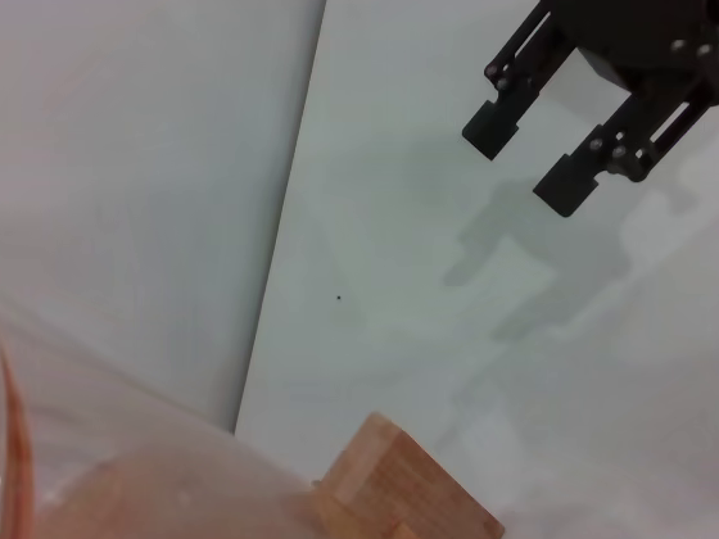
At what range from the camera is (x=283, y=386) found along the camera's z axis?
1.552ft

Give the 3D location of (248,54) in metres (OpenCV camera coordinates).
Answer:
(-0.077, -0.149, 0.544)

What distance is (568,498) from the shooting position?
37.2 cm

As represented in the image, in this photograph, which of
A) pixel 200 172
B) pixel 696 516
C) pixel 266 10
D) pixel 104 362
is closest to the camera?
pixel 696 516

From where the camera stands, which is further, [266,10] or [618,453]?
[266,10]

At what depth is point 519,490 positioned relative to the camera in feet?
1.258

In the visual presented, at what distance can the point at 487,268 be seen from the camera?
0.453 metres

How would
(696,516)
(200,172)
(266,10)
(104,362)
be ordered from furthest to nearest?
1. (266,10)
2. (200,172)
3. (104,362)
4. (696,516)

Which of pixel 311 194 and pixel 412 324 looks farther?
pixel 311 194

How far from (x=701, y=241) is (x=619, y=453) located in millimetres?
120

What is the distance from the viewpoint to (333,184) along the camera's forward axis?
538 mm

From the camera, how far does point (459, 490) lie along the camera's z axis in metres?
0.322

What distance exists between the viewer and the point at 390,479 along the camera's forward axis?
0.918ft

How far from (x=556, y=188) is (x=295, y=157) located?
298 millimetres

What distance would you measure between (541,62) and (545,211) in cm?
14.0

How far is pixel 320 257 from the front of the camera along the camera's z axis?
511 millimetres

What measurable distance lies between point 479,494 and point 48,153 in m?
0.272

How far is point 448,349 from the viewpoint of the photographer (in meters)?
0.438

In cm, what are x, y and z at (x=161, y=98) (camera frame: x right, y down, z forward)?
(-11.6, -10.1, 46.1)

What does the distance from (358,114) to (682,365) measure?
0.286 m

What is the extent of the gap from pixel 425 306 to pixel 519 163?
107 mm

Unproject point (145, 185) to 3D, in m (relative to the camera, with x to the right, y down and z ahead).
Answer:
(-0.121, -0.048, 0.445)

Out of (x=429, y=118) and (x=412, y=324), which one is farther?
(x=429, y=118)
